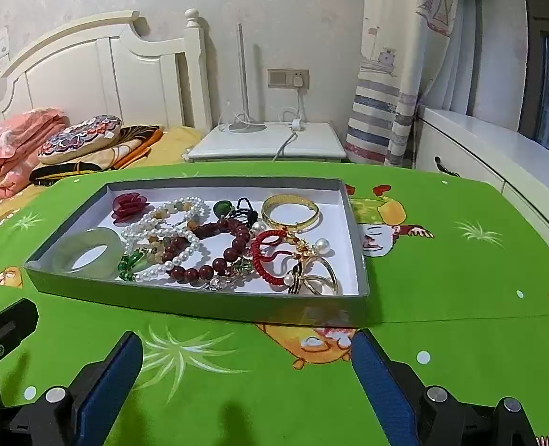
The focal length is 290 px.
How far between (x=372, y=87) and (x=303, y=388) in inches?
37.61

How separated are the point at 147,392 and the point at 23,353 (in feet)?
0.405

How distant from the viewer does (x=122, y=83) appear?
1126mm

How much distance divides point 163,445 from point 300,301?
0.386 ft

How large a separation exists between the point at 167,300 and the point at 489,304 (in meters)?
0.260

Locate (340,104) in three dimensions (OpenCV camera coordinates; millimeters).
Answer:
(297, -527, 1195)

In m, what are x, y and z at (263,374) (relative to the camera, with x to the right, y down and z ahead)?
(-0.005, 0.090, 0.157)

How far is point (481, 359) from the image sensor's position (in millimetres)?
151

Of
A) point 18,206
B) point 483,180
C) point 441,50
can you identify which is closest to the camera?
point 483,180

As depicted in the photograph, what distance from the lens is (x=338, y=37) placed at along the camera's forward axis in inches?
40.84

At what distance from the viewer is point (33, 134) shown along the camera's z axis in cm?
97.4

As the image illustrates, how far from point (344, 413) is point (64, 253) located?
11.09 inches

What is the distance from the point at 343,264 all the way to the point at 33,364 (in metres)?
0.265

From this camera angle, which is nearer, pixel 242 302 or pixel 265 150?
pixel 242 302

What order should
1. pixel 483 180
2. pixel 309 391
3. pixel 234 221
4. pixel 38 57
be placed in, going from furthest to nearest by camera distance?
pixel 38 57 → pixel 483 180 → pixel 234 221 → pixel 309 391

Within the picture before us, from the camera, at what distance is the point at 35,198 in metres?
0.390

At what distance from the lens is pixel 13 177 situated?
0.859m

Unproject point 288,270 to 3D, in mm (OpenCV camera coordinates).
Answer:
(11, 37, 231)

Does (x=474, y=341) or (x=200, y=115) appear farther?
(x=200, y=115)

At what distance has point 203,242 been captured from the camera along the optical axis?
0.263 m

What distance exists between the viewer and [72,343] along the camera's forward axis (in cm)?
16.5

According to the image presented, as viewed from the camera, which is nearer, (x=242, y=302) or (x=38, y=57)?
(x=242, y=302)

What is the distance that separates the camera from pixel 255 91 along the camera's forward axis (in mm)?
1193
